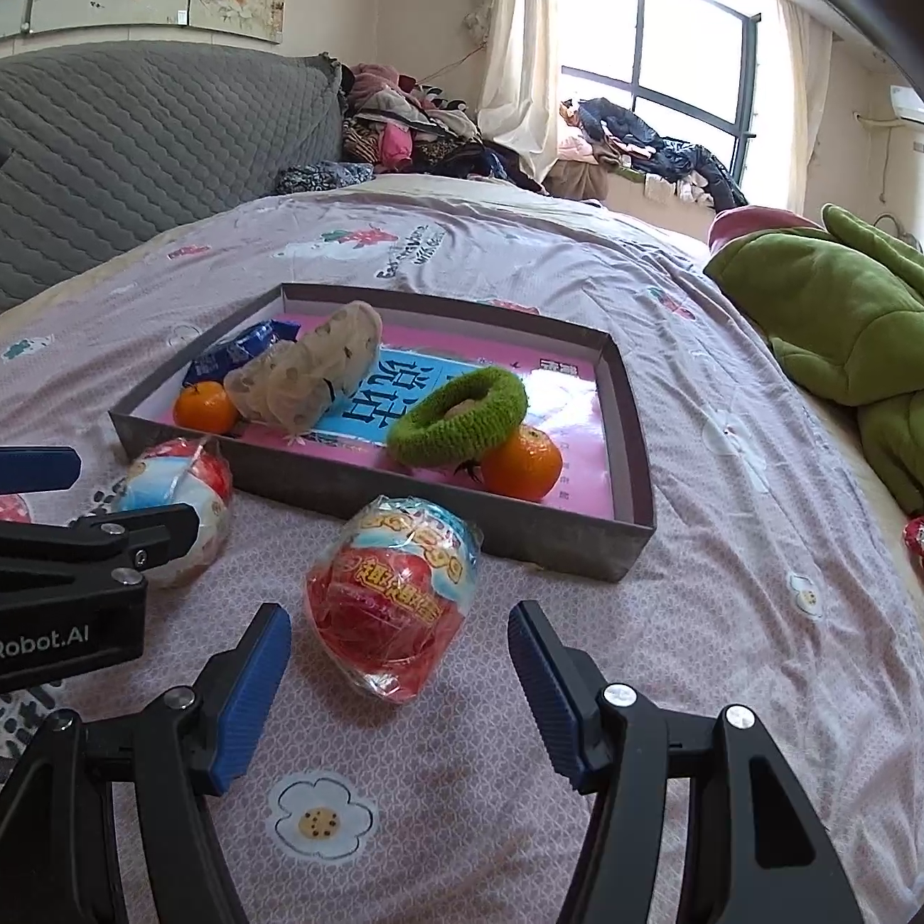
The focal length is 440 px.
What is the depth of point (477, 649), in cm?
15.9
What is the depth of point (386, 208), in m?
0.706
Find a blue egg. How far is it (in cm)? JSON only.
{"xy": [207, 502], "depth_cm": 16.1}
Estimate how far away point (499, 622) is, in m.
0.169
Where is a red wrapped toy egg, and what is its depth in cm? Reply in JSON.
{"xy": [393, 591], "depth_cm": 12.5}
